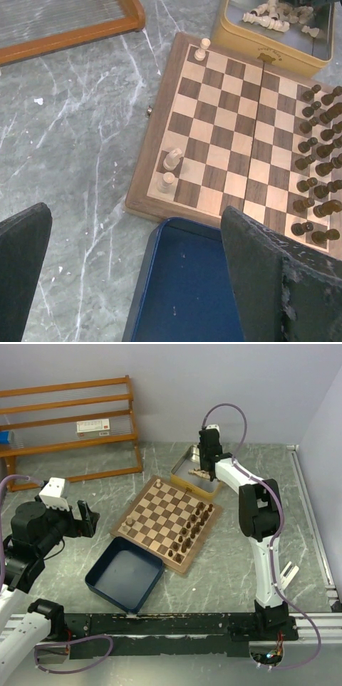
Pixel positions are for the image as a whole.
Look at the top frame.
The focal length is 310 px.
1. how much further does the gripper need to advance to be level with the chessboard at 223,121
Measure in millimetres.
246
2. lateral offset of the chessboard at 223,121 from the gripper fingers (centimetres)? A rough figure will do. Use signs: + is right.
11
